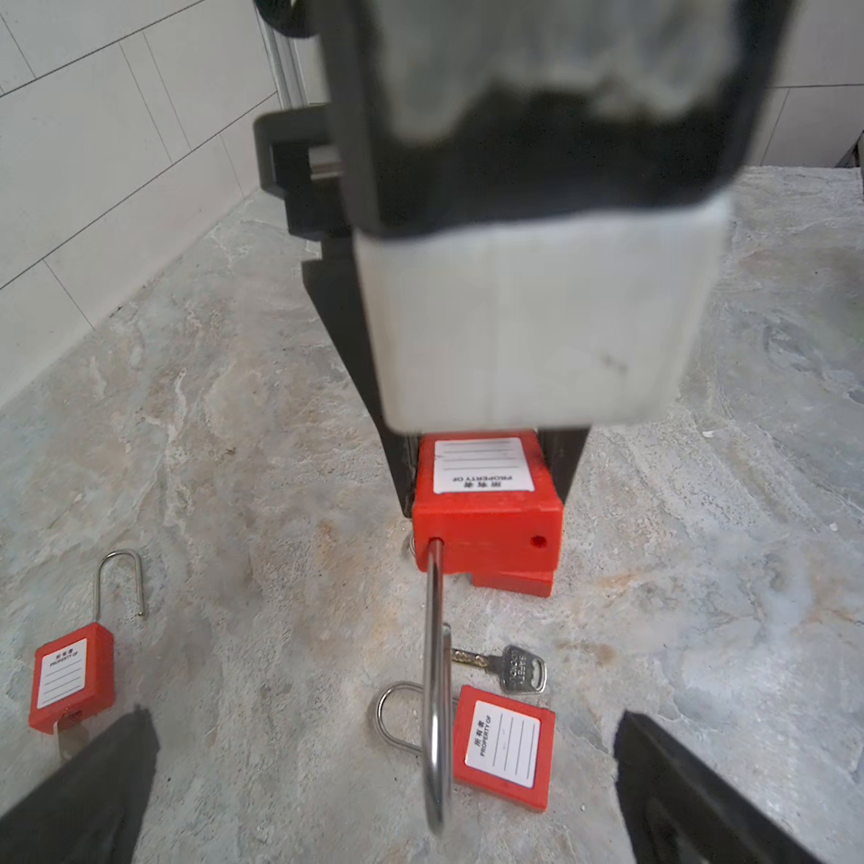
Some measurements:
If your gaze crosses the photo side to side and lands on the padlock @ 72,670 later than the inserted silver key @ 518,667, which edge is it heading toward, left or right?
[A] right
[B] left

B

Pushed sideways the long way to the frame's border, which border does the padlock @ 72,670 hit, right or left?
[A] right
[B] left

A

